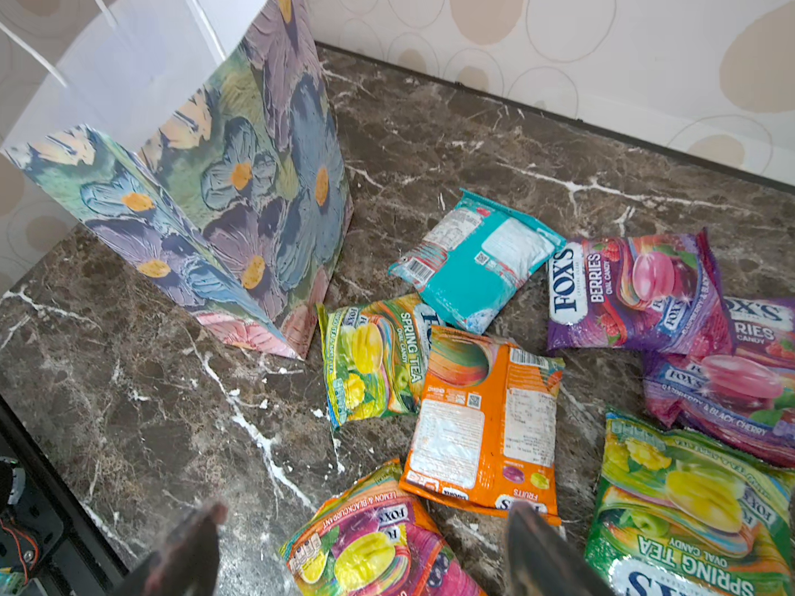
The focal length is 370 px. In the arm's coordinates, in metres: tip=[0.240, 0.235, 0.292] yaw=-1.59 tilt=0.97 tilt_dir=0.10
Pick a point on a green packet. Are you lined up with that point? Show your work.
Green packet: at (687, 548)
Going straight down, the gripper lands at: (409, 527)
Offset right in the picture ~ 0.204 m
Offset up in the picture ~ -0.016 m
Picture right, in the arm's axes = (cos(yaw), sin(yaw)) = (cos(-1.59), sin(-1.59)) = (-0.019, -1.000)
Picture up, in the arm's axes = (-sin(yaw), cos(yaw)) = (1.000, -0.019)
Move = offset right * picture right + offset up * picture up = 0.204 * (-0.019, -1.000) + (-0.016) * (1.000, -0.019) = (-0.020, -0.204) m
Goal = tip + move = (0.240, 0.235) + (-0.020, -0.204) = (0.220, 0.031) m
Distance to move = sqrt((-0.020)**2 + (-0.204)**2) = 0.205 m
Lined up (within 0.02 m)? 0.205 >= 0.02, so no
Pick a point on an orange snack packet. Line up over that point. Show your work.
Orange snack packet: at (482, 448)
Going straight down, the gripper lands at: (409, 527)
Offset right in the picture ~ 0.067 m
Offset up in the picture ~ 0.055 m
Picture right, in the arm's axes = (cos(yaw), sin(yaw)) = (cos(-1.59), sin(-1.59)) = (-0.019, -1.000)
Picture up, in the arm's axes = (-sin(yaw), cos(yaw)) = (1.000, -0.019)
Move = offset right * picture right + offset up * picture up = 0.067 * (-0.019, -1.000) + 0.055 * (1.000, -0.019) = (0.054, -0.068) m
Goal = tip + move = (0.240, 0.235) + (0.054, -0.068) = (0.294, 0.167) m
Distance to move = sqrt(0.054**2 + (-0.068)**2) = 0.087 m
Lined up already (within 0.02 m)? 0.087 >= 0.02, so no
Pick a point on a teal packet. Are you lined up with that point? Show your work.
Teal packet: at (482, 251)
Going straight down, the gripper lands at: (409, 527)
Offset right in the picture ~ 0.097 m
Offset up in the picture ~ 0.247 m
Picture right, in the arm's axes = (cos(yaw), sin(yaw)) = (cos(-1.59), sin(-1.59)) = (-0.019, -1.000)
Picture up, in the arm's axes = (-sin(yaw), cos(yaw)) = (1.000, -0.019)
Move = offset right * picture right + offset up * picture up = 0.097 * (-0.019, -1.000) + 0.247 * (1.000, -0.019) = (0.245, -0.102) m
Goal = tip + move = (0.240, 0.235) + (0.245, -0.102) = (0.485, 0.133) m
Distance to move = sqrt(0.245**2 + (-0.102)**2) = 0.265 m
Lined up (within 0.02 m)? 0.265 >= 0.02, so no
